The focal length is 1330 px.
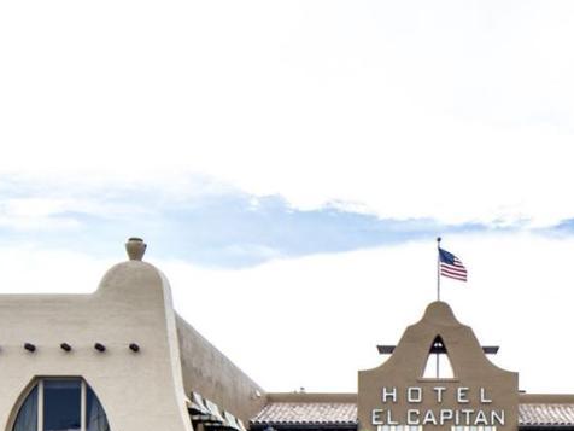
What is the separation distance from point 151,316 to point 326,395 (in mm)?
18861

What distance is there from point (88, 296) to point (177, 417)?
13.1 feet

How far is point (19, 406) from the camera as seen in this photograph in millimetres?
35744

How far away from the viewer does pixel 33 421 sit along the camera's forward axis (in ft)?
117

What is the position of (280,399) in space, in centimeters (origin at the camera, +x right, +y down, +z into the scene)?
(-25, 729, 5309)

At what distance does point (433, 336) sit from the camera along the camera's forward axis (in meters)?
47.0

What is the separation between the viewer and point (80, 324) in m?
35.7

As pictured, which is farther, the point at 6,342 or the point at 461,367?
the point at 461,367

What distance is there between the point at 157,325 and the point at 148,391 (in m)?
1.74

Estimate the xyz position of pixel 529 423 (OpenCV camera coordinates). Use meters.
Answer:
(8.84, 7.58, 47.86)

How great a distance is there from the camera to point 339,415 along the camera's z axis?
164 feet

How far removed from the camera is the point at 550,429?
47.8 metres

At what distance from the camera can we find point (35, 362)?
1400 inches

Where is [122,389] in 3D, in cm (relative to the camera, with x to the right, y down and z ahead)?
(-426, 454, 3530)

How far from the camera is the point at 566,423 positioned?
47838mm

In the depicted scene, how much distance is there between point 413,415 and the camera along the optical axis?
46.3 m

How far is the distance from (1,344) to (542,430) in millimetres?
21213

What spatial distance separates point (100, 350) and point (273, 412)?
1644cm

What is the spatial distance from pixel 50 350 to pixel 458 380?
16.5 m

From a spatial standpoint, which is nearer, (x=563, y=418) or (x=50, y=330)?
(x=50, y=330)
